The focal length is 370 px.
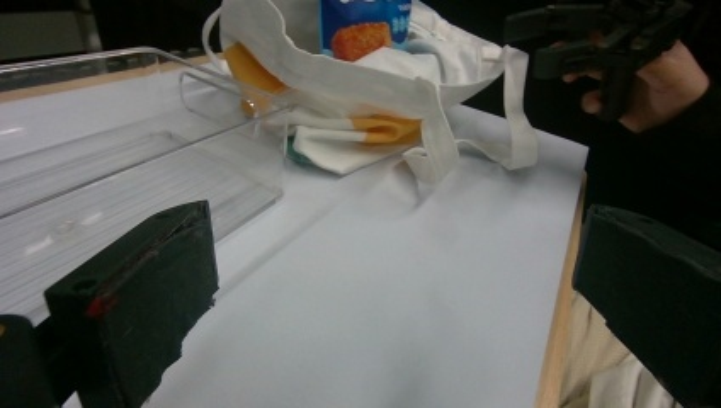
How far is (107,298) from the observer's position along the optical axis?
5.7 centimetres

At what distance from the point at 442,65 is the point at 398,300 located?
0.991ft

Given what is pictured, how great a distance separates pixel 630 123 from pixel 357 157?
0.919ft

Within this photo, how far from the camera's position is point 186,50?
7.638 ft

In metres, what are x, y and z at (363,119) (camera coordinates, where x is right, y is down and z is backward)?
(0.002, -0.076, -0.331)

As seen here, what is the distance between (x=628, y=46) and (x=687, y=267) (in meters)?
0.31

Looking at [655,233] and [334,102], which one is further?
[334,102]

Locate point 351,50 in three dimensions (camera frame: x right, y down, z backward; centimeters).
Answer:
(-1.0, -15.4, -36.7)

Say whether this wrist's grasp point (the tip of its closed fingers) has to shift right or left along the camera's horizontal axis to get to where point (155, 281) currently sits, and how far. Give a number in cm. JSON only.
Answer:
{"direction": "left", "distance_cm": 4.8}

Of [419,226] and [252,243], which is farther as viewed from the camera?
[419,226]

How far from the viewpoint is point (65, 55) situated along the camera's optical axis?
1.47 meters

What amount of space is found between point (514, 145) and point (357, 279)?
21.7cm

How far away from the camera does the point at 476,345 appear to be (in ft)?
0.71

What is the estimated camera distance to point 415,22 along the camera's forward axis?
1.590 feet

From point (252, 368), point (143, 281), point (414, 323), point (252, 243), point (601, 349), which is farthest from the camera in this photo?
point (601, 349)

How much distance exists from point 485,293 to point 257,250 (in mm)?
158

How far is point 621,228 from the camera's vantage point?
0.256 ft

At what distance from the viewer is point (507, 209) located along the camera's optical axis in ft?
1.11

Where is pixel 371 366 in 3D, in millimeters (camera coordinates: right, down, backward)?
(6, 86, -196)

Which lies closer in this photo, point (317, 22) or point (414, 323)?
point (414, 323)

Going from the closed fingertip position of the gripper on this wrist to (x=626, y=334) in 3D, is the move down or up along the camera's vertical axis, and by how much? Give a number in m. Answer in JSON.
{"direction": "down", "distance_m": 0.020}

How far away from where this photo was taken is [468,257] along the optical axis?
0.28 meters

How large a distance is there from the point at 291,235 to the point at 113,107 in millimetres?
263

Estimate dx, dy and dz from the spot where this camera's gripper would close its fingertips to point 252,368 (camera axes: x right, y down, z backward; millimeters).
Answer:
(-64, 75, -71)

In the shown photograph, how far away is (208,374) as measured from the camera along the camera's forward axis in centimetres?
17.9

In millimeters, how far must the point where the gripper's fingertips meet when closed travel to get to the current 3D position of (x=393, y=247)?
163

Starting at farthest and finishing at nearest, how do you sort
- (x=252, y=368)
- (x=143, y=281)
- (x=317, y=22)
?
(x=317, y=22) > (x=252, y=368) > (x=143, y=281)
